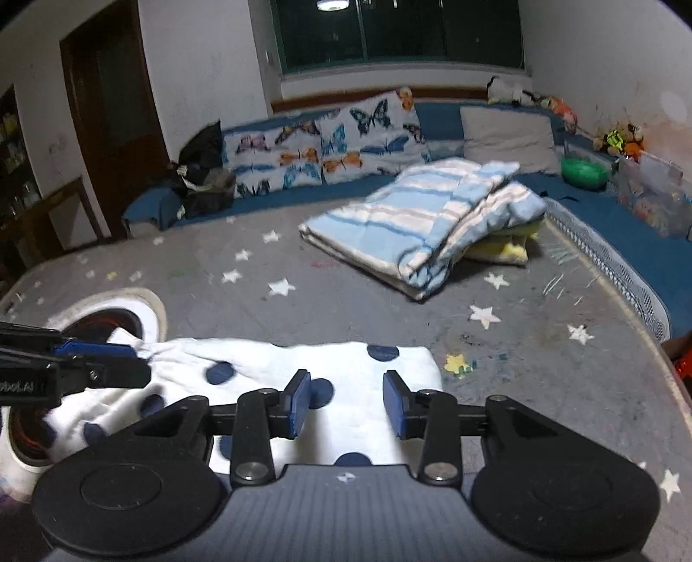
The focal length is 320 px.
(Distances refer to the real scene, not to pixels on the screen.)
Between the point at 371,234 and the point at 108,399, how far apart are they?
0.264 m

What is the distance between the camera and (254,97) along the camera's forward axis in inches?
65.45

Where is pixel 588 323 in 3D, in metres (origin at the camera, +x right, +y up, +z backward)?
(0.210, -0.022, -0.218)

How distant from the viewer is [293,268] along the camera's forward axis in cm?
33.4

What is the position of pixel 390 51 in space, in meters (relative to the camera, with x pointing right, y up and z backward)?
(0.355, 1.978, -1.984)

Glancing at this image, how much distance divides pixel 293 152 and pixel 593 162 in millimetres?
1662

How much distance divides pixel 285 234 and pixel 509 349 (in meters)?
0.300

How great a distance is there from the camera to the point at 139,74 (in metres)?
1.521

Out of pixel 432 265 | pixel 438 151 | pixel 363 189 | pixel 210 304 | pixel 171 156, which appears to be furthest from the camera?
pixel 171 156

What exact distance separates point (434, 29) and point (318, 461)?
2914 mm

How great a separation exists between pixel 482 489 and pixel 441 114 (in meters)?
1.920

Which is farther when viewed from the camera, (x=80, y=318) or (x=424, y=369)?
(x=80, y=318)

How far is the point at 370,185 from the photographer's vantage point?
1423 millimetres

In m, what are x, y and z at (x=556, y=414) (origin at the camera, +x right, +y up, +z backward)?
(0.136, -0.076, -0.164)

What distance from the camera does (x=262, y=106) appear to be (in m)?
1.712

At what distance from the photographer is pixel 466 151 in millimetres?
1583

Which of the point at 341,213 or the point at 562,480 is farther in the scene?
the point at 341,213

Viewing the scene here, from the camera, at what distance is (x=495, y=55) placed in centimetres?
191.6

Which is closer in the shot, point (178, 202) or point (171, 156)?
point (178, 202)

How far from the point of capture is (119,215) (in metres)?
2.227

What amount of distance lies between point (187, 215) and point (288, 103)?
3.616 ft

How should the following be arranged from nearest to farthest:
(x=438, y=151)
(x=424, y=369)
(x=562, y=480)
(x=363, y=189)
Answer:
1. (x=562, y=480)
2. (x=424, y=369)
3. (x=363, y=189)
4. (x=438, y=151)

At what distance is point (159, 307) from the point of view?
310 mm
